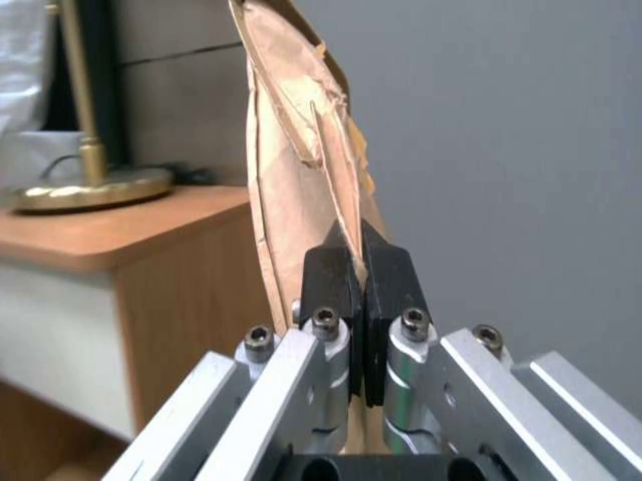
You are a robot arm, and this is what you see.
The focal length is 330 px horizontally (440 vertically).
Prompt: What's the distance from my viewpoint to point <301, 96>?
1: 27.1 cm 2: 13.2 cm
Response: 2

Prompt: What's the distance from my viewpoint to point <398, 234>?
1: 22.4 cm 2: 45.3 cm
Response: 2

Prompt: What's the distance from my viewpoint to point <70, 100>?
1: 59.9 cm 2: 353.3 cm 3: 108.3 cm 4: 195.6 cm
Response: 1

Prompt: What's the distance from my viewpoint to point <554, 79>?
1: 59.6 cm 2: 33.2 cm
Response: 2

